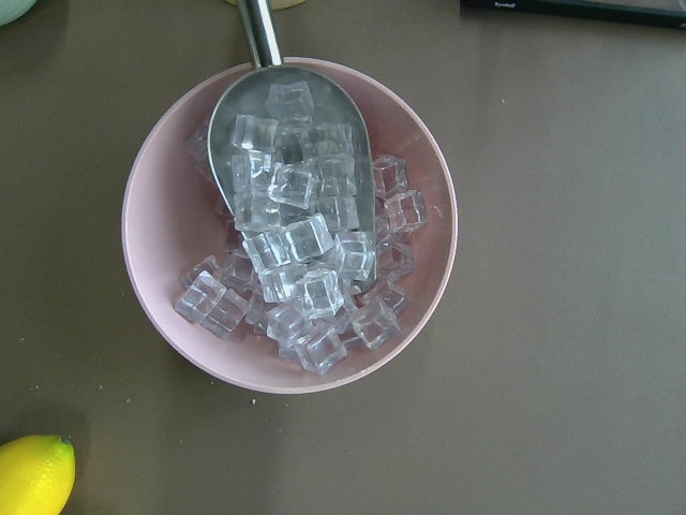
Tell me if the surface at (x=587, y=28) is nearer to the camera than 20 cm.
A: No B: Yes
A
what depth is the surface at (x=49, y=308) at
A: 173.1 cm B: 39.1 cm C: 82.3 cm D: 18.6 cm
B
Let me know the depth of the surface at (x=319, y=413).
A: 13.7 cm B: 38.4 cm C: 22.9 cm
B
